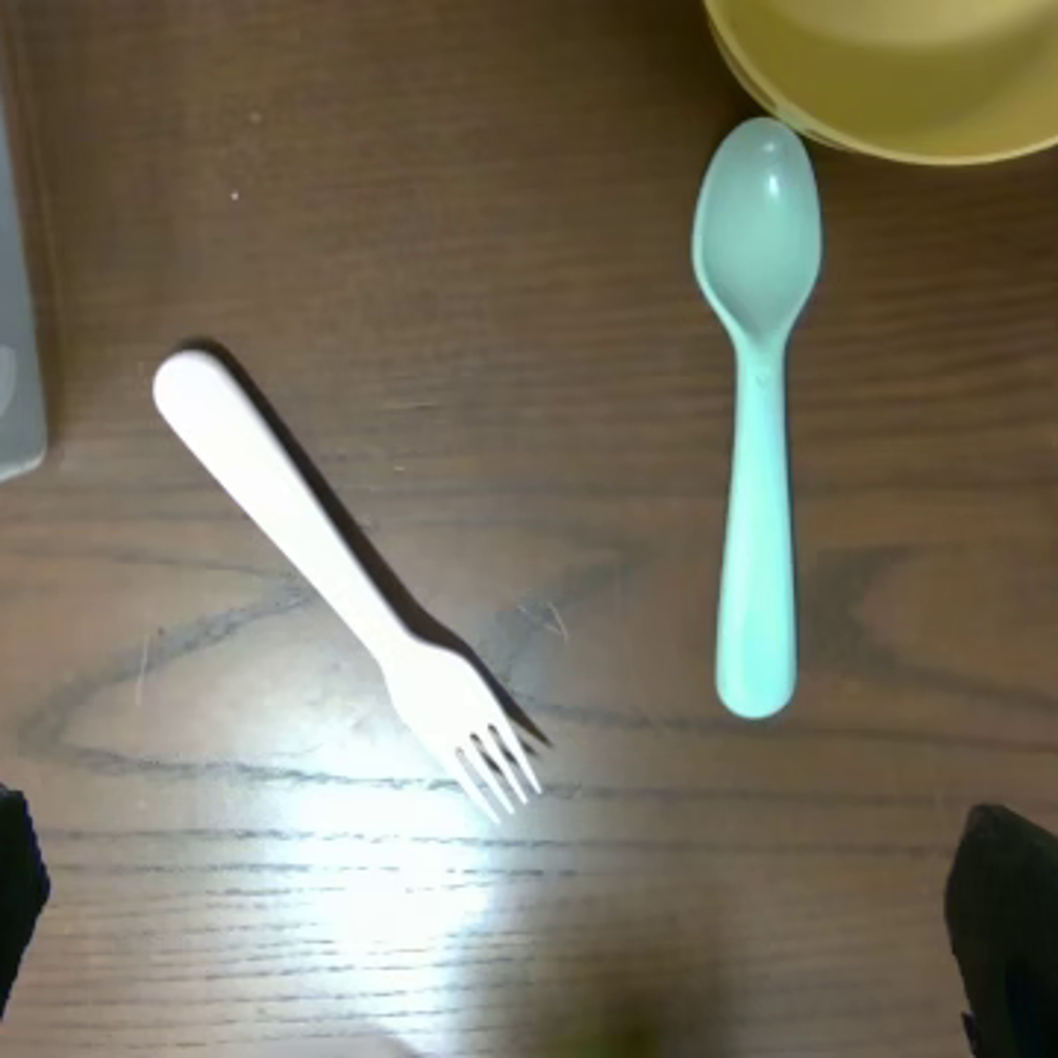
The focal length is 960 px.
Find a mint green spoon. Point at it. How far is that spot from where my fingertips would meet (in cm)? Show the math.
Where the fingertips would meet: pixel (477, 875), depth ≈ 9.5 cm
Mint green spoon: pixel (759, 204), depth ≈ 24.5 cm
Ahead = object depth - fingertip depth = 24.5 - 9.5 = 15.0 cm
Right of the fingertips ≈ 7.2 cm
Down from the fingertips ≈ -11.7 cm
Distance = sqrt(ahead^2 + right^2 + down^2) = sqrt(15.0^2 + 7.2^2 + (-11.7)^2) = 20.3 cm
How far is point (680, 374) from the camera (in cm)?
26.2
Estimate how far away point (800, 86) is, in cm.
23.4
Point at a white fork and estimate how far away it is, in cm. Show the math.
Position in the image: (445, 703)
Edges: (165, 362), (525, 797)
Apparent size = sqrt((525 - 165)^2 + (797 - 362)^2) = 565 px
Real size ≈ 16.3 cm
Distance = focal length * real size / apparent size = 960 * 16.3 / 565 = 27.7 cm
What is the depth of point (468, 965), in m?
0.30
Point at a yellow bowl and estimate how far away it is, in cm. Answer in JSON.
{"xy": [936, 83], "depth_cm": 24.0}
